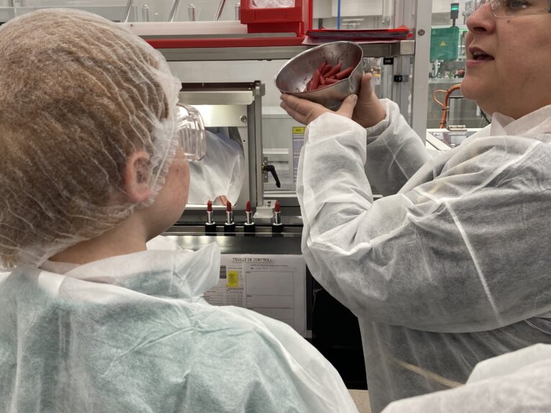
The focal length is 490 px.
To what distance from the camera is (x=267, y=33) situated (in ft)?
4.33

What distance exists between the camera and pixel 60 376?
56cm

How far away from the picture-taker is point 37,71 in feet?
1.64

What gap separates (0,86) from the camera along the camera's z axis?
50 cm

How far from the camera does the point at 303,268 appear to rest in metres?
1.36

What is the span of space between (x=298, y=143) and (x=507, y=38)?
1.22m

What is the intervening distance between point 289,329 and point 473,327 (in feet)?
1.19

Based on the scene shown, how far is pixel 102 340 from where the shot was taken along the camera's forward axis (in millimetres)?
550

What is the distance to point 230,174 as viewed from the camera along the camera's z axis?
1742 millimetres

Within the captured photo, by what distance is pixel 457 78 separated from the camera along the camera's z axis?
130 inches

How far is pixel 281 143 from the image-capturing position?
223 centimetres

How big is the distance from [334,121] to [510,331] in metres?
0.53

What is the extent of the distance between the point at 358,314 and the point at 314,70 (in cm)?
60

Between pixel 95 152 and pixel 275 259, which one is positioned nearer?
pixel 95 152

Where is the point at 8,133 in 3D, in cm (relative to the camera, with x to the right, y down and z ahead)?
(-28, -8, 51)

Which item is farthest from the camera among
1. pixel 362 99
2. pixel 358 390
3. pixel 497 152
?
pixel 358 390

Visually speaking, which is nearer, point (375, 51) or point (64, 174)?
point (64, 174)

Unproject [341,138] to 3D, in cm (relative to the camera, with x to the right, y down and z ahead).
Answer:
(14, -14, 103)

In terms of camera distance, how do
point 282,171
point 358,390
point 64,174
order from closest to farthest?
point 64,174, point 358,390, point 282,171

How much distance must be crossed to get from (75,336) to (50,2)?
7.07ft

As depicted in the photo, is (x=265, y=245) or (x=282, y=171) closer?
(x=265, y=245)

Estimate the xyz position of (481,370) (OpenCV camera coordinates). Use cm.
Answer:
(15, 12, 36)

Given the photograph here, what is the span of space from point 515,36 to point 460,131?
2139 mm
